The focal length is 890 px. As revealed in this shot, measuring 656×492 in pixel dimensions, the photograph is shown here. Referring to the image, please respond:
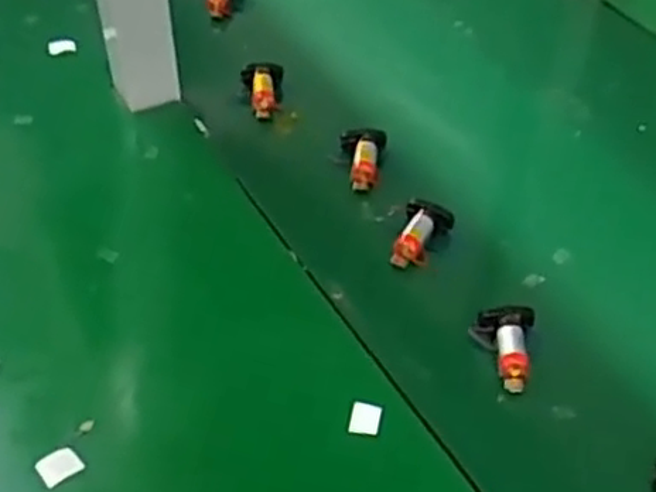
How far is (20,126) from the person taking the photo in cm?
65.3

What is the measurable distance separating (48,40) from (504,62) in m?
0.382

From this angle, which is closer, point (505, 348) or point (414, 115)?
point (505, 348)

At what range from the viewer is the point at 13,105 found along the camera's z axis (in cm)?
67.0

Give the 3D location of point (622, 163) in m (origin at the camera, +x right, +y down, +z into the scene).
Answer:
(0.226, -0.063, 0.678)

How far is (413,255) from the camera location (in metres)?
0.574

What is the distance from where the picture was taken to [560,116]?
708 mm

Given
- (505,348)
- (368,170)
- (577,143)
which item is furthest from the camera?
(577,143)

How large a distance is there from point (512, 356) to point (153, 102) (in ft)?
1.099

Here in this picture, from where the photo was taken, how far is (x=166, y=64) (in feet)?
2.157

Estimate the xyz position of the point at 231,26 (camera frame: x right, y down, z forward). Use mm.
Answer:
(-86, -195, 790)

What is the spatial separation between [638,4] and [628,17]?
0.060ft

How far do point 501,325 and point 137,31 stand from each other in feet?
1.076

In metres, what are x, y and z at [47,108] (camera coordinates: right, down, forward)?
(-0.210, -0.103, 0.670)

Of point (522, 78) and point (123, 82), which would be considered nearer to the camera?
point (123, 82)

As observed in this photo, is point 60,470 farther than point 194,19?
No

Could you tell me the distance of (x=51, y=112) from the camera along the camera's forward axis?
0.666 m

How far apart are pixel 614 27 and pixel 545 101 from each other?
0.447 feet

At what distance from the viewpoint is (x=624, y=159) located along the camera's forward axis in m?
0.680

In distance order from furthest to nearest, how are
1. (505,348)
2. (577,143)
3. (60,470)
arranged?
1. (577,143)
2. (505,348)
3. (60,470)

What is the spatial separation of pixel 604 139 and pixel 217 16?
0.345 m

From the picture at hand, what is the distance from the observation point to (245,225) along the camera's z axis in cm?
59.1

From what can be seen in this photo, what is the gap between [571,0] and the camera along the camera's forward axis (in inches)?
32.46
